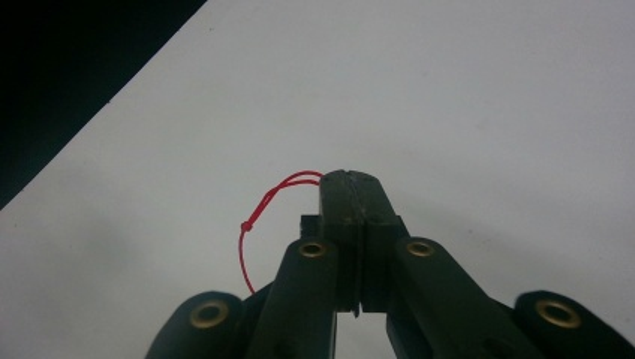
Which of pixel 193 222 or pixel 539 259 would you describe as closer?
pixel 539 259

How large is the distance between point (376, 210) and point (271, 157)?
0.181 m

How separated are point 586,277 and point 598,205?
0.133ft

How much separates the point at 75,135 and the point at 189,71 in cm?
15.1

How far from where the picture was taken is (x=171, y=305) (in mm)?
219

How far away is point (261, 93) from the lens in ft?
0.993

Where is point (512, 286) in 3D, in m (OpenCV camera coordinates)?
(0.099, 0.054, 0.163)

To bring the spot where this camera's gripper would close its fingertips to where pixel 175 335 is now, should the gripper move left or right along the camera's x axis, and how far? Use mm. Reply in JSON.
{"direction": "left", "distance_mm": 32}

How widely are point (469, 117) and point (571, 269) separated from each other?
4.27 inches

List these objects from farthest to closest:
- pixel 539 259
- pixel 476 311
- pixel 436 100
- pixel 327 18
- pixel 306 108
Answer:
1. pixel 327 18
2. pixel 306 108
3. pixel 436 100
4. pixel 539 259
5. pixel 476 311

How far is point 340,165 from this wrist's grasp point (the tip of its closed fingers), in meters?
0.123

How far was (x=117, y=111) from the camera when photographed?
366 mm

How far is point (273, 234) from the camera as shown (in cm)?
22.3

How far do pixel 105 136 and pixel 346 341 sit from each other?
328 millimetres

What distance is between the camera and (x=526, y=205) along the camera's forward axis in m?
0.180

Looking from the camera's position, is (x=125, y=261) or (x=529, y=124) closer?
(x=529, y=124)

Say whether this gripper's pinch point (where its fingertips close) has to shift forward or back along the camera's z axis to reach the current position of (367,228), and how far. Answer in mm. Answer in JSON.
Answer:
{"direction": "back", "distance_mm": 34}

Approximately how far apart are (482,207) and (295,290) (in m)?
0.161

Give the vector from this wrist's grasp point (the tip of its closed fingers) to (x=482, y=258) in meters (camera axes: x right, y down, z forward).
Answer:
(0.080, 0.036, 0.062)

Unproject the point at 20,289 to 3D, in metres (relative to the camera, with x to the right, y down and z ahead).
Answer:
(-0.250, 0.093, 0.273)

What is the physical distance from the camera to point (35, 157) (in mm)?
371

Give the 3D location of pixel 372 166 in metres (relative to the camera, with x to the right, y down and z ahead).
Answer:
(0.038, -0.008, 0.225)

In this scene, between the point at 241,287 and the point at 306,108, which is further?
the point at 306,108

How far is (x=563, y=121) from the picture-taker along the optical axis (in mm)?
198

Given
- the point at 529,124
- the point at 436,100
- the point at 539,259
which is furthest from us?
the point at 436,100

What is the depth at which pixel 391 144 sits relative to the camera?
0.229 m

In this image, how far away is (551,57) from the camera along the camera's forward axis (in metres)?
0.223
